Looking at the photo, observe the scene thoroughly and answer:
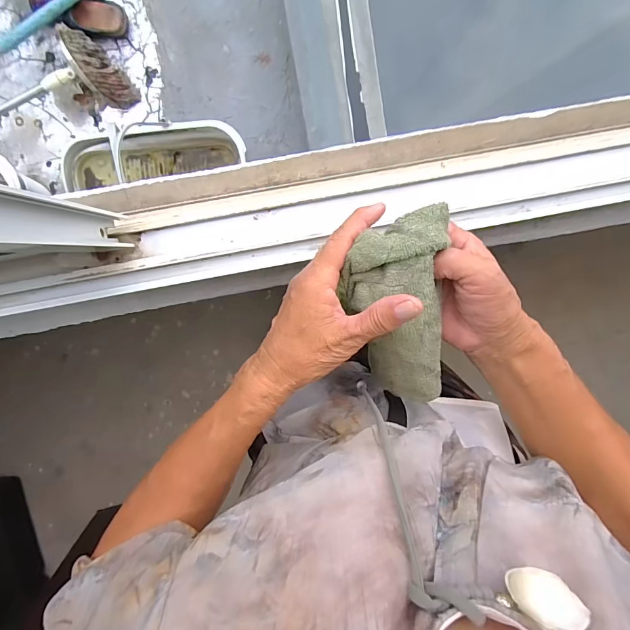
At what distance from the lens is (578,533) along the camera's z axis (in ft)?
0.723

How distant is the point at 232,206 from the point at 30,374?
3.769 ft

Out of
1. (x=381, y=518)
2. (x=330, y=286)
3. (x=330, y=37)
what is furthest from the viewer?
(x=330, y=37)

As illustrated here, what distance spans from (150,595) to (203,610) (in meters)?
0.032

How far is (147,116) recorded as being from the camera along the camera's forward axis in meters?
1.140

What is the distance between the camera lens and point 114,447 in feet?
4.113

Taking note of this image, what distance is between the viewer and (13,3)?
107.8cm

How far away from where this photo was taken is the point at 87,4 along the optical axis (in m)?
1.038

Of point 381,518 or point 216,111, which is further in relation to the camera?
point 216,111

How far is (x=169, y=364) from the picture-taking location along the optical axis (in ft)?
4.060

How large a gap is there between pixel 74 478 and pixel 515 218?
1480mm

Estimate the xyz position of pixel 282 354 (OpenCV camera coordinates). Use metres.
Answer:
(-0.025, 0.029, 0.277)

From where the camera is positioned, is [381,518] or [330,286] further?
[330,286]

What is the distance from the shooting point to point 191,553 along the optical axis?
0.201 meters

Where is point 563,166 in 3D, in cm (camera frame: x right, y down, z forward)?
(26.5, -15.8, 42.4)

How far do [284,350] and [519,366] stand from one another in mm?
190

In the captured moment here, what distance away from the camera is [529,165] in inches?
16.47

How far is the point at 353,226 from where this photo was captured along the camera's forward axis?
0.291m

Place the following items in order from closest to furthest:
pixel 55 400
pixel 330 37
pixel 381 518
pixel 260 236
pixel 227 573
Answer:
pixel 227 573 → pixel 381 518 → pixel 260 236 → pixel 330 37 → pixel 55 400

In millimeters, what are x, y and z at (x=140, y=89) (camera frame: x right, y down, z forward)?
(-526, -676, 1134)

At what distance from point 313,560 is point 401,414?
19.0 cm

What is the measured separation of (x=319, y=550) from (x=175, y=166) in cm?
122.6

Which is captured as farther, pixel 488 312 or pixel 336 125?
pixel 336 125
